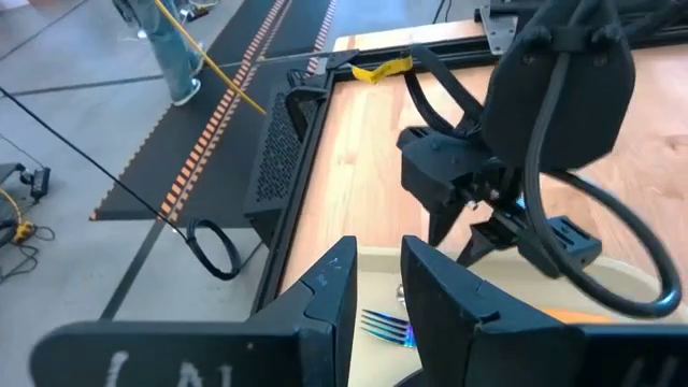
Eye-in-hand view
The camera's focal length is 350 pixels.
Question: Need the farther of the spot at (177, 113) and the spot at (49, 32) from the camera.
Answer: spot at (49, 32)

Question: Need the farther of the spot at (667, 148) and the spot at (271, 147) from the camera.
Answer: spot at (271, 147)

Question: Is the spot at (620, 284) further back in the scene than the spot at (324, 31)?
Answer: no

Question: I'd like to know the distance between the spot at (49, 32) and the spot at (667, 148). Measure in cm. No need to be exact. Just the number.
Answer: 566

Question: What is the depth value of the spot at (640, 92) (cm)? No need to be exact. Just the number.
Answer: 49

